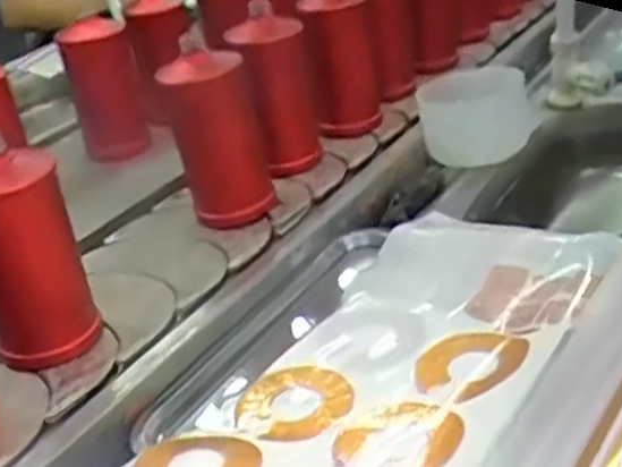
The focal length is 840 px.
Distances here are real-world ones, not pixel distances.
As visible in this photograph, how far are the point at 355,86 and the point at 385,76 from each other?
0.097m

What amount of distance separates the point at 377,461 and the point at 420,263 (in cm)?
30.8

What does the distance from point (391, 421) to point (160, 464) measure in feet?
0.539

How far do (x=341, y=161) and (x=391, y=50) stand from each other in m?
0.250

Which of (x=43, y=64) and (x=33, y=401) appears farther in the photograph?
(x=43, y=64)

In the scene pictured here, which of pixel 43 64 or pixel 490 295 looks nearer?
pixel 490 295

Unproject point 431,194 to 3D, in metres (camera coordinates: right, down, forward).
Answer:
(0.136, -0.044, 0.952)

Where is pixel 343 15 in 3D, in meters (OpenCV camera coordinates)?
(0.039, -0.257, 0.990)

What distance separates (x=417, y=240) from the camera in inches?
32.83

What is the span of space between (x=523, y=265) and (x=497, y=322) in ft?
0.273

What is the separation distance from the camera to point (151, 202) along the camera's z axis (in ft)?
3.054

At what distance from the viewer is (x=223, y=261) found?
80.3cm

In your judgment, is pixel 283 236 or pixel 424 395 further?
pixel 283 236

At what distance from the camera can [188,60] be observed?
2.809 feet

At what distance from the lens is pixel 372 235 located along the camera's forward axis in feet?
2.692

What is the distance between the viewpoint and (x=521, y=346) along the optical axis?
2.121 feet

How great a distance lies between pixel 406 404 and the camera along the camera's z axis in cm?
60.5

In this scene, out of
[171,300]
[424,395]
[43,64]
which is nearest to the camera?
[424,395]

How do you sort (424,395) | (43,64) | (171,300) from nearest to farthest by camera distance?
1. (424,395)
2. (171,300)
3. (43,64)

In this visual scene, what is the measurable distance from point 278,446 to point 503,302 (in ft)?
0.799

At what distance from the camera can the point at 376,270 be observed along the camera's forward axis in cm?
82.9

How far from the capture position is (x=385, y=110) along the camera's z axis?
1172mm

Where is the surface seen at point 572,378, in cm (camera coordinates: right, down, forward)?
(20.4, 11.3, 65.3)
